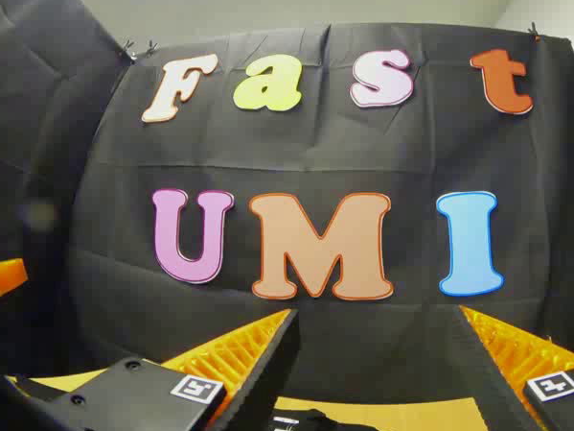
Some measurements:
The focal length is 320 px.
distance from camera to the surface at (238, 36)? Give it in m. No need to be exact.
around 1.07 meters
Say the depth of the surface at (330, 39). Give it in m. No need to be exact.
around 0.97 meters
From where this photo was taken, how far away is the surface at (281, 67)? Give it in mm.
around 973 millimeters
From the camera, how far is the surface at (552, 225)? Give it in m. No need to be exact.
around 0.65 meters
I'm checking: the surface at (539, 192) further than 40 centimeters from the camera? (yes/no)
yes
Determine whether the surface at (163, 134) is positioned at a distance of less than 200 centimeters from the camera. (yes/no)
yes
